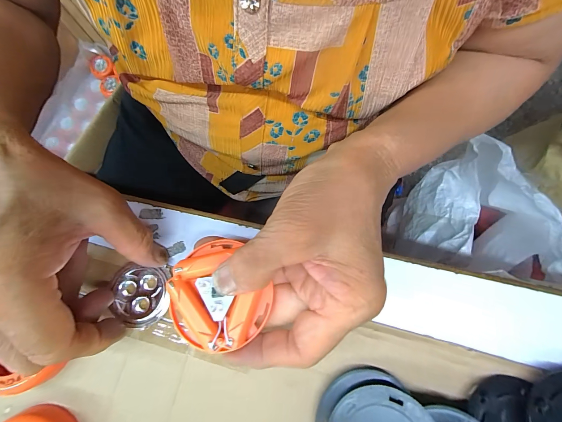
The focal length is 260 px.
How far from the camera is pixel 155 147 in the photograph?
0.370 m

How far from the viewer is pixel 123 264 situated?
0.205 m

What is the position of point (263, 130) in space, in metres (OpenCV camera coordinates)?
(-0.017, -0.077, 0.245)

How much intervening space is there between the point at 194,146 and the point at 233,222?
0.162 meters

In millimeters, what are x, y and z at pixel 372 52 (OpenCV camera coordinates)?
(63, -109, 177)

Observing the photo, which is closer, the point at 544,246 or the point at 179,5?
the point at 179,5

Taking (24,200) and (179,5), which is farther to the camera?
(179,5)

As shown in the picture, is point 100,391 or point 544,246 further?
point 544,246

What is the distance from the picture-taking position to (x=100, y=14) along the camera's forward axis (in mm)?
215

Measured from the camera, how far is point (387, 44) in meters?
0.172

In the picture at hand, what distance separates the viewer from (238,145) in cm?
26.3

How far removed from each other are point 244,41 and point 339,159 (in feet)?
0.373

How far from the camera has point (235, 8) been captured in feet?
0.544

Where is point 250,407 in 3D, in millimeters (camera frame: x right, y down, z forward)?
(-22, 136, 185)

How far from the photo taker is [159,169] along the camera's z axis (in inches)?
14.87

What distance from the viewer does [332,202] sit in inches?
5.09

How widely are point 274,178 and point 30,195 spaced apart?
23.0 cm

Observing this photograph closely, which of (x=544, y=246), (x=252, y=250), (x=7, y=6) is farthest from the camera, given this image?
(x=544, y=246)

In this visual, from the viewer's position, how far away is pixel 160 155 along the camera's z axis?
1.228ft

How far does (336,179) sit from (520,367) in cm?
18.1

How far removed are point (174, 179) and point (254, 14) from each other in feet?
0.912

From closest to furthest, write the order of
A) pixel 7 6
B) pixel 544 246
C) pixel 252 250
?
pixel 252 250 → pixel 7 6 → pixel 544 246

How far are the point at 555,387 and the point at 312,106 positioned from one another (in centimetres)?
24.6
